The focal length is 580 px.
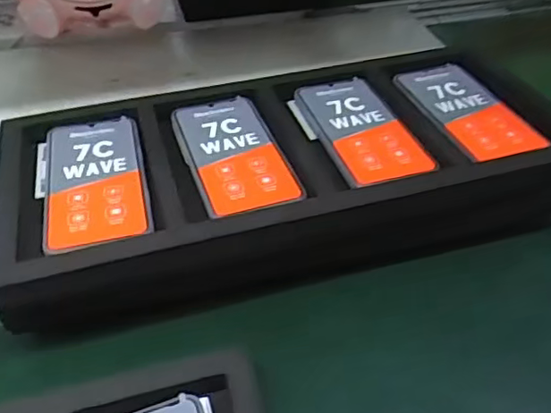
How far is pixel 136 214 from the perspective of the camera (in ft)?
1.47

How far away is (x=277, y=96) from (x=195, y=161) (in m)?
0.13

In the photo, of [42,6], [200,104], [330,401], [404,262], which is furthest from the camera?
[42,6]

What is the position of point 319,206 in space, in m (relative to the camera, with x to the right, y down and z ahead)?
(0.033, 0.000, 0.433)

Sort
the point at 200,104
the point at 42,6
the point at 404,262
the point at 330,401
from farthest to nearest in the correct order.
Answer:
the point at 42,6 → the point at 200,104 → the point at 404,262 → the point at 330,401

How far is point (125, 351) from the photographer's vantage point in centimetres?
44.8

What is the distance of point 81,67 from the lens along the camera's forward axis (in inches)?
30.13

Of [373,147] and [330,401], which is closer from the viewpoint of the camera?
[330,401]

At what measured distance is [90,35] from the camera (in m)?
0.84

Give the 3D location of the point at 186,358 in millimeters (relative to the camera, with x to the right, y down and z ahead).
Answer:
(-64, 110, 425)

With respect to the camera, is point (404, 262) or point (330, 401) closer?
point (330, 401)

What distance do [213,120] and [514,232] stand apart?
28.8 centimetres

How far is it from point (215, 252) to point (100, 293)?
0.09 m

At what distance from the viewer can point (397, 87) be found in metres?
0.57

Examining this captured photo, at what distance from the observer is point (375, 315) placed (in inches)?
18.98

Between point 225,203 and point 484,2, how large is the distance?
696 millimetres

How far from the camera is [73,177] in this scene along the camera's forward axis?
18.99 inches

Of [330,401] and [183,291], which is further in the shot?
[183,291]

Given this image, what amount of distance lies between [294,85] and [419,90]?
0.403ft

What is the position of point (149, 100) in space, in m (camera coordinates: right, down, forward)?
(-0.119, -0.101, 0.559)

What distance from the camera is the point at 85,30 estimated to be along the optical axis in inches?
33.21

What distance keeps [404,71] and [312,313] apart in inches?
10.54

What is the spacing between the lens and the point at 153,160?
19.62 inches
